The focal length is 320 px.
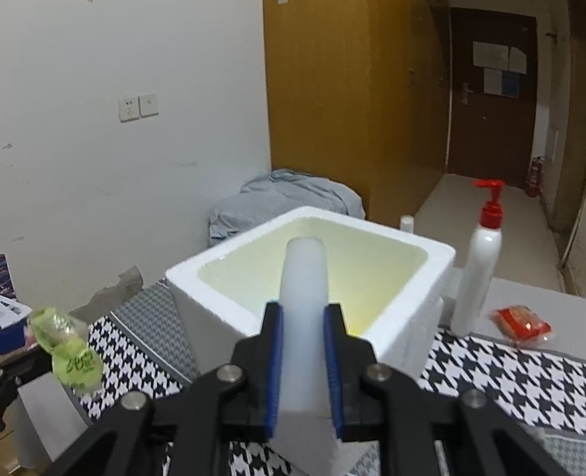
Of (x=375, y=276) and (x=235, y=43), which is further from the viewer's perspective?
(x=235, y=43)

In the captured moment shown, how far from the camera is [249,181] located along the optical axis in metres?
1.638

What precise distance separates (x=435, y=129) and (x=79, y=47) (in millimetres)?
2826

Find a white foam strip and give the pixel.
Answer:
(302, 292)

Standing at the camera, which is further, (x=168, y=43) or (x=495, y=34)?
(x=495, y=34)

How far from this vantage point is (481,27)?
2.488 meters

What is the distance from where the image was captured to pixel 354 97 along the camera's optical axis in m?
1.322

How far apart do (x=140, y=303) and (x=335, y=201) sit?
107.7cm

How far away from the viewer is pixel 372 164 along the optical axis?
145.4cm

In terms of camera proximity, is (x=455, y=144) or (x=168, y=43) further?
(x=455, y=144)

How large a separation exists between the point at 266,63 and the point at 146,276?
1207mm

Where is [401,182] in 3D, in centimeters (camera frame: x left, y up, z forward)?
(-69.4, 35.6, 193.5)

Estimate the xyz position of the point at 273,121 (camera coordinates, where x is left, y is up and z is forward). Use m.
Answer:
(0.105, 0.624, 1.626)

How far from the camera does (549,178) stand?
2.302 meters

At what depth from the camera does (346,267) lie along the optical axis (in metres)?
0.313

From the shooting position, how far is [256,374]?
8.2cm

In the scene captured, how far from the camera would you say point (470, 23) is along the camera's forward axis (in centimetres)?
253.8

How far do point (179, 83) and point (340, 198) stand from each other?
0.874 metres

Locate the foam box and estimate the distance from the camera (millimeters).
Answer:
(371, 262), 292 millimeters
